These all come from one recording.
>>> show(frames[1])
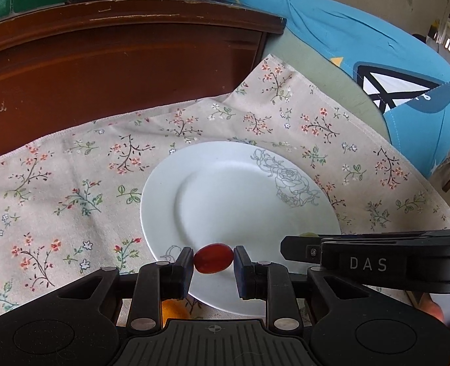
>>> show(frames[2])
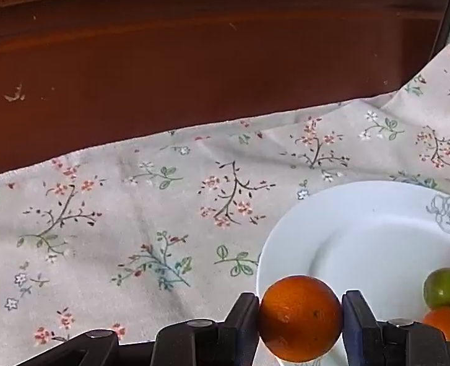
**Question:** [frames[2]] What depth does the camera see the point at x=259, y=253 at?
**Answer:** 29.6 centimeters or so.

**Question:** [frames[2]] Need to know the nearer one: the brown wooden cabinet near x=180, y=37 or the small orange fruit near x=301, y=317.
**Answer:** The small orange fruit.

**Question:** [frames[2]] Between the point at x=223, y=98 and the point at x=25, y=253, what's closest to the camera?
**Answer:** It's the point at x=25, y=253.

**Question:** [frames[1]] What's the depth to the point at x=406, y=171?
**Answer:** Approximately 24.6 centimeters.

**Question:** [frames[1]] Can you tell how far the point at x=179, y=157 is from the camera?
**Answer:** About 26.2 centimeters.

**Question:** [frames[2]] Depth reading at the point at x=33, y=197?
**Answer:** I'd estimate 31.5 centimeters.

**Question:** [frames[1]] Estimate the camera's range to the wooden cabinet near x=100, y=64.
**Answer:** Approximately 23.2 centimeters.

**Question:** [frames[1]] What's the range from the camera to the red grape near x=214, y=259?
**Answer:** Depth: 14.1 centimeters.

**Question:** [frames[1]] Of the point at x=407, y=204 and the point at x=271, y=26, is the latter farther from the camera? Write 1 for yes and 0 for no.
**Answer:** 1

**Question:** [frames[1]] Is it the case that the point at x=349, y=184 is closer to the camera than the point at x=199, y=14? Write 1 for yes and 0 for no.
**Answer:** 0

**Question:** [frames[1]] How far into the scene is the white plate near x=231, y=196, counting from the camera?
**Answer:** It's roughly 25.3 centimeters from the lens.

